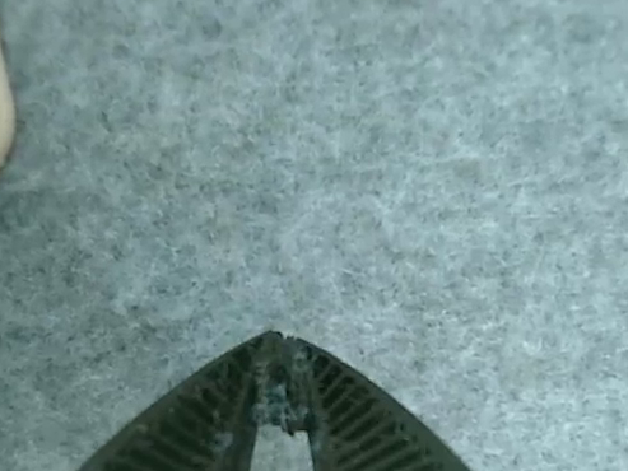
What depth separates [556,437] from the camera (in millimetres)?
140

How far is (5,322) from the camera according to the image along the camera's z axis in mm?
147

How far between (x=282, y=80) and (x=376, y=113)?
23 mm

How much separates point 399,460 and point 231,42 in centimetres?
9.8

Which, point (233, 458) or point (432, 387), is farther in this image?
point (432, 387)

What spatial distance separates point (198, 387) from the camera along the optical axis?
0.11 metres

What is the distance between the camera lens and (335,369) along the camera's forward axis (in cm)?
11.5

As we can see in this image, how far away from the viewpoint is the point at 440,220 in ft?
0.44

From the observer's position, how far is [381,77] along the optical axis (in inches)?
5.25

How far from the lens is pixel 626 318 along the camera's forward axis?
13.6 centimetres

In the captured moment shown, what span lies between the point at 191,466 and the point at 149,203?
0.235 feet

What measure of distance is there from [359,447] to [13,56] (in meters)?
0.12

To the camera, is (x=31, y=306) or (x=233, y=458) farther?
(x=31, y=306)

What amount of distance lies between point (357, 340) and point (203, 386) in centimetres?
4.5

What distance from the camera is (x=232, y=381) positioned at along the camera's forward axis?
11.1 centimetres

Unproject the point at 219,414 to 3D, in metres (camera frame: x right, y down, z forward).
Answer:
(-0.017, 0.032, 0.102)

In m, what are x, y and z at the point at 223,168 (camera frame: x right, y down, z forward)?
(-0.022, -0.016, 0.139)

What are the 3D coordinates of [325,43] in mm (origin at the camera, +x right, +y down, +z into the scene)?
(3, -44, 134)

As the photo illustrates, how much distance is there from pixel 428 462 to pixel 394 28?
9.3 cm

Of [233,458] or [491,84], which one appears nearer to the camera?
[233,458]

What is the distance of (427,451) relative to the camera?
9.2 cm
